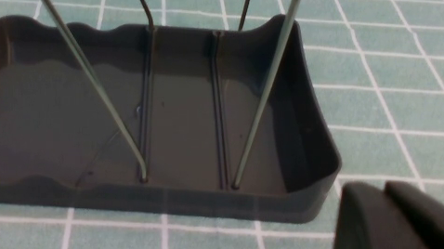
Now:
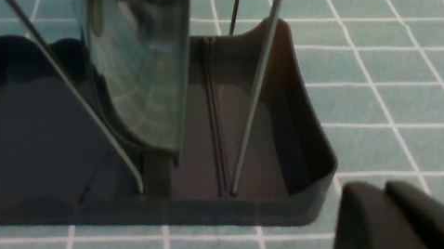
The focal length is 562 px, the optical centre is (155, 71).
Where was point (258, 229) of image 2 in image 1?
[257, 224]
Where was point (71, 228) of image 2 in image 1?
[71, 210]
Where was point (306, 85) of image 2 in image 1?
[314, 85]
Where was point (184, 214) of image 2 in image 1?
[184, 204]
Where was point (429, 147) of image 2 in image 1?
[431, 154]
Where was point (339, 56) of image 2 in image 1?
[345, 59]
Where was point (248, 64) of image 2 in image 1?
[254, 61]
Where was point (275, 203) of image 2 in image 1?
[276, 199]
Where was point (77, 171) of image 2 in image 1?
[79, 155]
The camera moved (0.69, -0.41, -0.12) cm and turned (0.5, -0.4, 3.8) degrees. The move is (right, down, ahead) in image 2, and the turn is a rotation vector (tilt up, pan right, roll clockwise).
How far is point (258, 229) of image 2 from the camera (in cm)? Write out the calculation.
In image 1: (257, 224)
Lens distortion: small
With the camera's turn undone = (257, 224) rotated by (-0.5, 0.4, -3.8) degrees = (271, 222)
Disparity in x = 271 - 258 = 13 px
Pixels from centre = 271 - 155 = 116 px
Depth = (focal length · move right - pixels from centre · move ahead) / disparity = (562 · 0.69 - 116 · (-0.12)) / 13 = (387.78 - (-13.92)) / 13 = 401.7 / 13 = 30.9 cm
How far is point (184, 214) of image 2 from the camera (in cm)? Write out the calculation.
In image 1: (184, 204)
Lens distortion: small
With the camera's turn undone = (184, 204) rotated by (-0.5, 0.4, -3.8) degrees = (197, 207)
Disparity in x = 197 - 184 = 13 px
Pixels from centre = 197 - 155 = 42 px
Depth = (focal length · move right - pixels from centre · move ahead) / disparity = (562 · 0.69 - 42 · (-0.12)) / 13 = (387.78 - (-5.04)) / 13 = 392.82 / 13 = 30.2 cm
